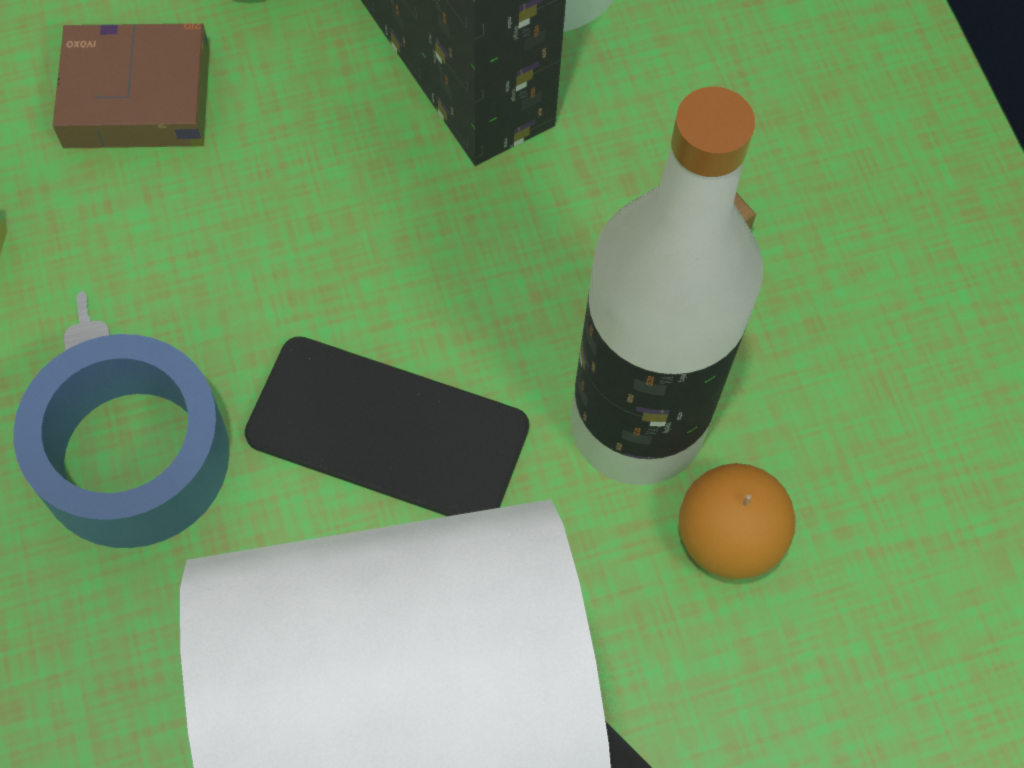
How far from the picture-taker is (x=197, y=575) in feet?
1.485

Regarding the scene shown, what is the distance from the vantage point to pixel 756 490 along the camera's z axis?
30.47 inches

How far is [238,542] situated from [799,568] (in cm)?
30.3

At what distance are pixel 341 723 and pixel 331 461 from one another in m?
0.411

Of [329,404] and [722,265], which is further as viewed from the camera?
[329,404]

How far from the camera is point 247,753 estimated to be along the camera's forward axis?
41.8cm

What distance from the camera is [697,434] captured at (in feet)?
2.586

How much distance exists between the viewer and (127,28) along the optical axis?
91.7 cm

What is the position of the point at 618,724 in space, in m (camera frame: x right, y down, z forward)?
(0.055, 0.176, 0.779)

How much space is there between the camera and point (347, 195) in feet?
2.961

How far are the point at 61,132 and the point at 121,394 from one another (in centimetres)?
17.0

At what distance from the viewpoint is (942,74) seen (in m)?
0.947

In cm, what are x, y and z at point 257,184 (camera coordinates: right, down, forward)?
(-15.2, -12.0, 90.4)

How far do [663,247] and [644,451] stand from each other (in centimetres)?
17.9

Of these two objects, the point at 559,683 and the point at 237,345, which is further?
the point at 237,345

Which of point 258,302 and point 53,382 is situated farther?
point 258,302

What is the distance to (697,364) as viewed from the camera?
0.689 m
